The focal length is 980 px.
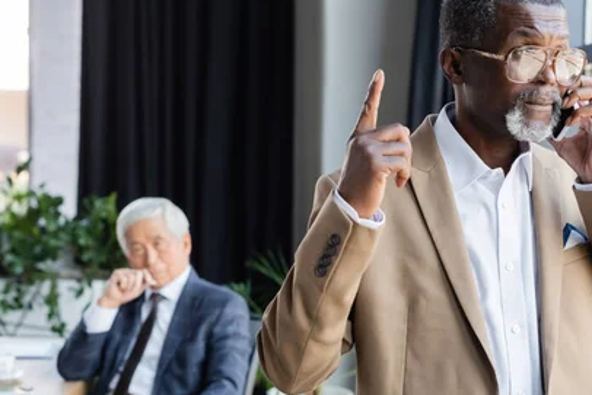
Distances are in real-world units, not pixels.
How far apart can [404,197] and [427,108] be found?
1867mm

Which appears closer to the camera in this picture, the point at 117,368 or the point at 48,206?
the point at 117,368

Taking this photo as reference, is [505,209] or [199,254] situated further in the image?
[199,254]

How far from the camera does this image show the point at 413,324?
4.25 ft

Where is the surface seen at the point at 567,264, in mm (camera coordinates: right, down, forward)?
(372, 92, 1348)

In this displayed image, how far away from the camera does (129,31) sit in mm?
4806

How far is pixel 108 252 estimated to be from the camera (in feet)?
14.5

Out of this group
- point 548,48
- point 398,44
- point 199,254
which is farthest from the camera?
point 199,254

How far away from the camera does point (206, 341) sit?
2.83 m

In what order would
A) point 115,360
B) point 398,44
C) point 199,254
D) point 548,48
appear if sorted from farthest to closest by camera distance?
point 199,254 → point 398,44 → point 115,360 → point 548,48

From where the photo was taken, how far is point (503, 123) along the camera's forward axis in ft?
4.38

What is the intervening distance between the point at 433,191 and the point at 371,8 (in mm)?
2628

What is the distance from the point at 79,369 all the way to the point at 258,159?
223 cm

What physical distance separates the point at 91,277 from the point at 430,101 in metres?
1.95

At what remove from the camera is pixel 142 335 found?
287cm

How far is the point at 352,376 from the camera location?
400 centimetres

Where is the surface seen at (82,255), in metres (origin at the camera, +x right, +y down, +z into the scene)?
(-0.95, 0.26, 4.39)

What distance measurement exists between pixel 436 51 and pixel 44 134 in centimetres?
264

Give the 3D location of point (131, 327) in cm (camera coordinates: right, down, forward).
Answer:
(-49, 38, 291)

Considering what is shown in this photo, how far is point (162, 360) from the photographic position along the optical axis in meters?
2.81

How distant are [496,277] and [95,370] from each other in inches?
68.2

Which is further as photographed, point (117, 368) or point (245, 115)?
point (245, 115)

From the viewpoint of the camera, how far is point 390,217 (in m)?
1.35
